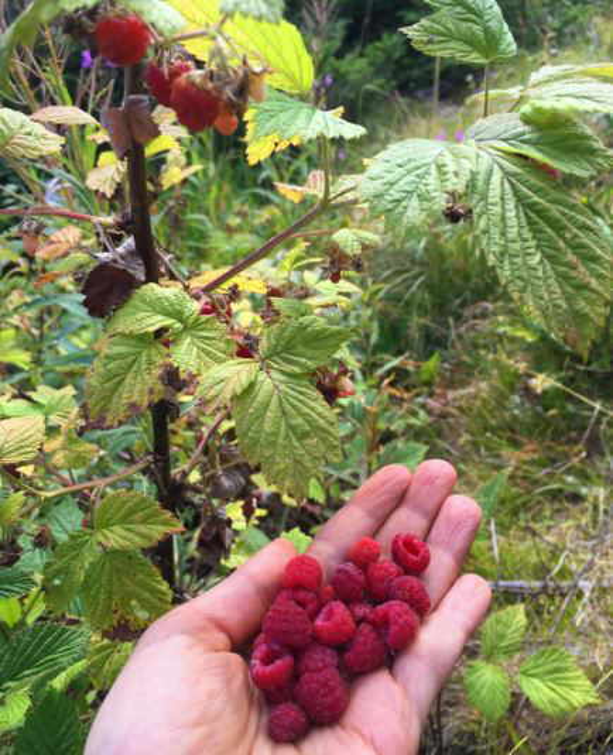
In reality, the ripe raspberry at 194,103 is sixteen millimetres wide.
